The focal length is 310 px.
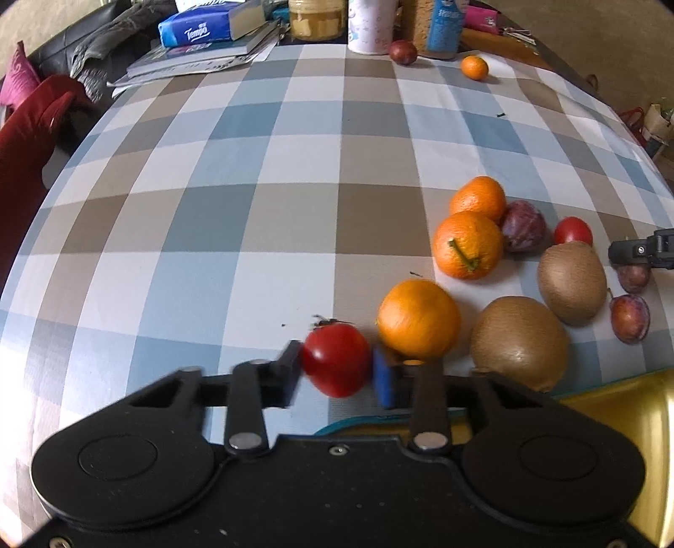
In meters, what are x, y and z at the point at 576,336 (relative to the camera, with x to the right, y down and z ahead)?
(0.166, 0.043, 0.171)

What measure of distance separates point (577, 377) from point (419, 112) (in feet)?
0.92

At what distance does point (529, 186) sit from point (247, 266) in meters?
0.24

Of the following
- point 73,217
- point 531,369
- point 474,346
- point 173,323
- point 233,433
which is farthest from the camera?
point 73,217

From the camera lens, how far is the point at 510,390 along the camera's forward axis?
81mm

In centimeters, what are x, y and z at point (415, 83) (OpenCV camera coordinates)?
(9.0, -22.9, 31.9)

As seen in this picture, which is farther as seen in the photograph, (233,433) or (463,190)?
(463,190)

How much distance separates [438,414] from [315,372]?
2.95 inches

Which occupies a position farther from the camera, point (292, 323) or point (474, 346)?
point (292, 323)

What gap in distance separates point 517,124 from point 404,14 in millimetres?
229

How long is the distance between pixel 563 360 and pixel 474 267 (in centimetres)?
7.2

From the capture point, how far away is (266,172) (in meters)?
0.24

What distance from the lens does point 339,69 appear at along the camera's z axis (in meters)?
0.34

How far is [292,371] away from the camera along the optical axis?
11.3 centimetres

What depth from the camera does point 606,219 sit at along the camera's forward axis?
8.86 inches

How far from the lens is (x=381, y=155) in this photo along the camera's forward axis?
0.816 feet

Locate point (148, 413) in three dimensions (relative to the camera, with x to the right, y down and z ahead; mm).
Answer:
(-48, 34, 62)

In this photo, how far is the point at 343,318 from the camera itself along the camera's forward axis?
7.10 inches

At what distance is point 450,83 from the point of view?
1.070ft

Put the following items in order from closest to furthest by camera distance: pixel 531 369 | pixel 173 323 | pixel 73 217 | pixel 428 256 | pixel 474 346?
1. pixel 531 369
2. pixel 474 346
3. pixel 173 323
4. pixel 428 256
5. pixel 73 217

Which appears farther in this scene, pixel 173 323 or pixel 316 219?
pixel 316 219

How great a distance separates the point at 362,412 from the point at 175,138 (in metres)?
0.30

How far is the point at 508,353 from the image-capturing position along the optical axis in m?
0.13
